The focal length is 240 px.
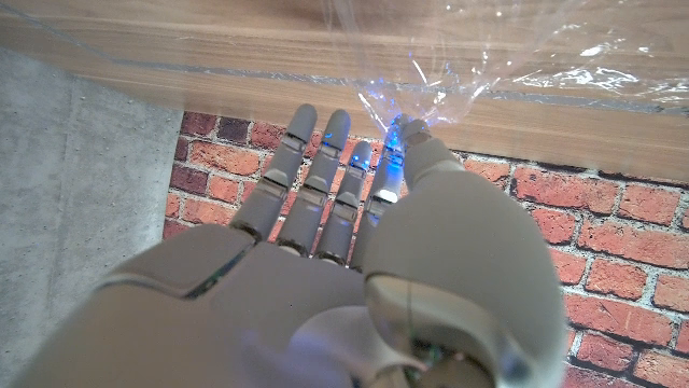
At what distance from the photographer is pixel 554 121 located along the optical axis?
0.904 ft

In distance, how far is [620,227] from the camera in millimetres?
445

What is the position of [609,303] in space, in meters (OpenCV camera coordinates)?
(0.494, 0.176, 0.453)

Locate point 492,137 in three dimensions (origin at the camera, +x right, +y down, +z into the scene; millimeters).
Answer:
(225, -94, 375)

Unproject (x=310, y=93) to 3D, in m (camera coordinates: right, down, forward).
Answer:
(-0.052, -0.137, 0.325)

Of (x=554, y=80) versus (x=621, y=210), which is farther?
(x=621, y=210)

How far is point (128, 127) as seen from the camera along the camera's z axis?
577 millimetres

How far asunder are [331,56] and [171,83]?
1.107ft

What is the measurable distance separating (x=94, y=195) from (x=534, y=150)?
890mm

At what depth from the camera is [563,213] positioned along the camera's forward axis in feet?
1.51

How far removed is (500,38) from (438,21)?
4.5 cm

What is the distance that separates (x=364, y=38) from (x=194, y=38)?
0.578 ft

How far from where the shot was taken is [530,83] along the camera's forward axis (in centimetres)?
21.0

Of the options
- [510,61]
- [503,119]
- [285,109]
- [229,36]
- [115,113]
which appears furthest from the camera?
[115,113]

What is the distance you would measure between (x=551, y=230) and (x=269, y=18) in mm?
564

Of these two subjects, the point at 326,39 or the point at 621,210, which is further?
the point at 621,210

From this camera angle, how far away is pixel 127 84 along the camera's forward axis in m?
0.46

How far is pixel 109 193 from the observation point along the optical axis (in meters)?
0.56

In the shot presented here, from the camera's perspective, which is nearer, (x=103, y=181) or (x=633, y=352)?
(x=633, y=352)

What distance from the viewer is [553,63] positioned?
17.7 centimetres

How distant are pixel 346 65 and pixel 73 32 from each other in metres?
0.32

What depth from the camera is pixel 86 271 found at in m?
0.54

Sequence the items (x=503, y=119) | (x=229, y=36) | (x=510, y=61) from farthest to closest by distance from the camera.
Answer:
(x=503, y=119), (x=229, y=36), (x=510, y=61)
